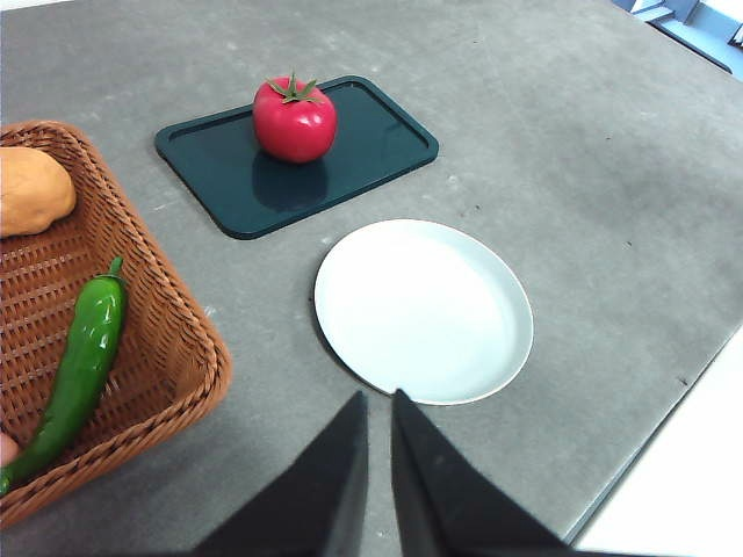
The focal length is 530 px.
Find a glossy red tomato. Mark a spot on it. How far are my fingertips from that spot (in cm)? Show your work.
Where the fingertips would meet: at (384, 405), depth ≈ 12.3 cm
Glossy red tomato: at (294, 117), depth ≈ 49.4 cm
Ahead = object depth - fingertip depth = 49.4 - 12.3 = 37.1 cm
Right of the fingertips ≈ -8.1 cm
Down from the fingertips ≈ -18.1 cm
Straight-line distance = √(ahead² + right² + down²) = √(37.1² + (-8.1)² + (-18.1)²) = 42.1 cm
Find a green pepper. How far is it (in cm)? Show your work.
Location: (80, 361)
Opposite edges: (29, 478), (121, 277)
Apparent size = √((121 - 29)² + (478 - 277)²) = 221 px
Actual size ≈ 14.2 cm
Depth = focal length × actual size / apparent size = 530 × 14.2 / 221 = 34.1 cm
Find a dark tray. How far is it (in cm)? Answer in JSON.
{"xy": [372, 140], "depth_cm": 59.0}
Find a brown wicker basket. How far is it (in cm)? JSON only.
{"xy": [174, 349], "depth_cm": 35.5}
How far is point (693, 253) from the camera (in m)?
0.576
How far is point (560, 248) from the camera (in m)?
0.542
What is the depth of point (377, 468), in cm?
37.0
